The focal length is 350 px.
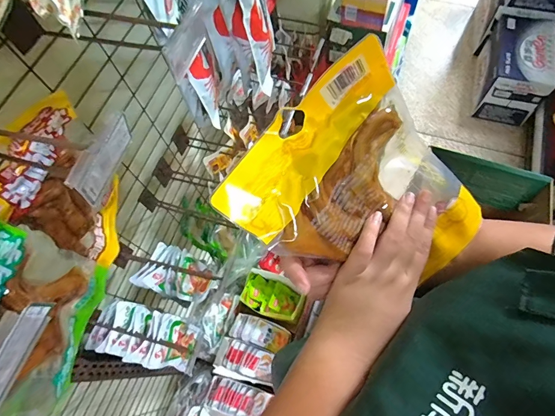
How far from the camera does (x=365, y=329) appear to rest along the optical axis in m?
0.289

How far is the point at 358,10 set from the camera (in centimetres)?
81.3

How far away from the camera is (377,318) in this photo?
294 mm

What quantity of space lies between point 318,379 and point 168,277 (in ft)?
1.405

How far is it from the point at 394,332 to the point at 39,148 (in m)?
0.382

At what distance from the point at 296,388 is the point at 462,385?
12.1cm

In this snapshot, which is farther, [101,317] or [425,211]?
[101,317]

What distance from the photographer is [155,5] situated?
1.266 feet

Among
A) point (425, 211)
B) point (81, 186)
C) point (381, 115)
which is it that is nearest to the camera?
point (81, 186)

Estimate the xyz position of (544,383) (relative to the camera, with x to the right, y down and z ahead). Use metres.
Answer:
(0.144, 0.095, 0.178)

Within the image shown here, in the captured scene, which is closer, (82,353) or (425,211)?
(425,211)

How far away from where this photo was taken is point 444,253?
1.068 feet

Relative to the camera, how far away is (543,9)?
147.4 centimetres

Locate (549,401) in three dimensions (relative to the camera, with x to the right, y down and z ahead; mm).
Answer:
(142, 101, 172)

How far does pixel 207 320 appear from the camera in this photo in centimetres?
109.2

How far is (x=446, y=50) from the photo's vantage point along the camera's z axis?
69.47 inches

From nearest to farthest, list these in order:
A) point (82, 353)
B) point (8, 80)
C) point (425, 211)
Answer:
point (425, 211) → point (8, 80) → point (82, 353)

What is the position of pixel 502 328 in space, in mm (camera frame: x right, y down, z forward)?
(143, 77, 212)

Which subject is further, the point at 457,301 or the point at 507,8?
the point at 507,8

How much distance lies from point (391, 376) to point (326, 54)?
93.4cm

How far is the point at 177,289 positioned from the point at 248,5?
1.551 feet

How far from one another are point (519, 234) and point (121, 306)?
599 millimetres

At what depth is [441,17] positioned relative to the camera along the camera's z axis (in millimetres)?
1817
